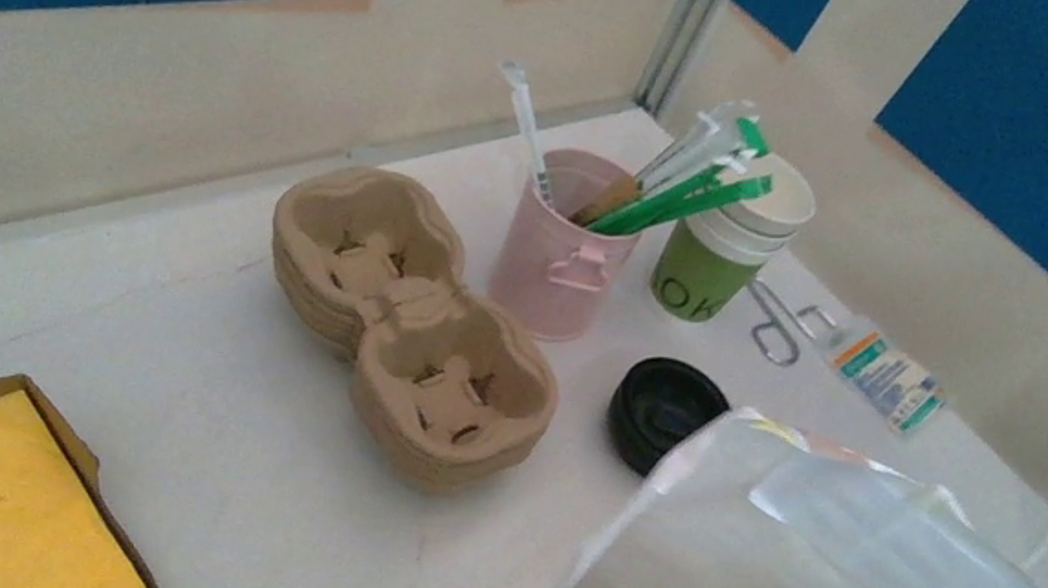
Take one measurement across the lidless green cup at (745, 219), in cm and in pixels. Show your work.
True span ≈ 14.9 cm
Endpoints: (661, 304), (796, 169)
Span in the image = √((796 - 661)² + (304 - 169)²) = 191 px
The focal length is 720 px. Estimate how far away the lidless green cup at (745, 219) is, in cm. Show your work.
Depth = focal length × true span / span in the image = 720 × 14.9 / 191 = 56.2 cm
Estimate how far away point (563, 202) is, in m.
0.540
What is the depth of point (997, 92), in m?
0.634
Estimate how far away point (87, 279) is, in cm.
46.3
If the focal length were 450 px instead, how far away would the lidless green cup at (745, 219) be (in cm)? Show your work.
Depth = focal length × true span / span in the image = 450 × 14.9 / 191 = 35.1 cm
